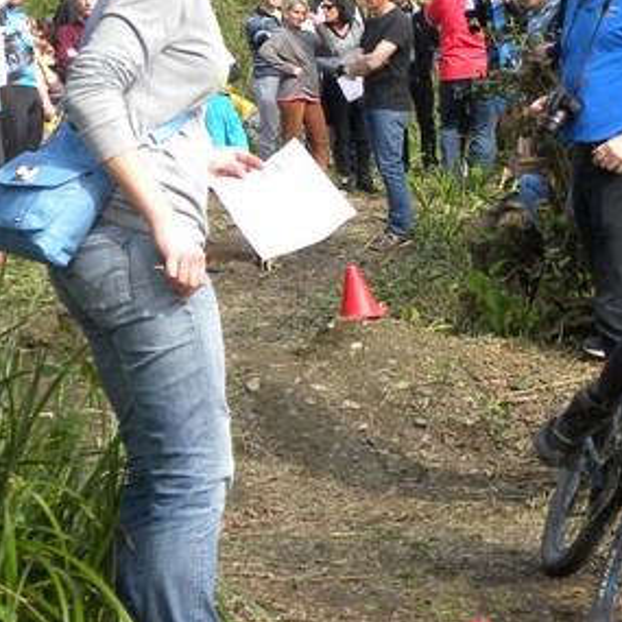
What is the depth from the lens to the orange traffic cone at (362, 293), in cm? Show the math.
Opposite edges: (355, 263), (355, 321)
Real size across the view ≈ 30.6 cm
Size in the image = 321 − 263 = 58 px
Focal length ≈ 1840 px
Distance = focal length × real size / size in the image = 1840 × 30.6 / 58 = 970.8 cm
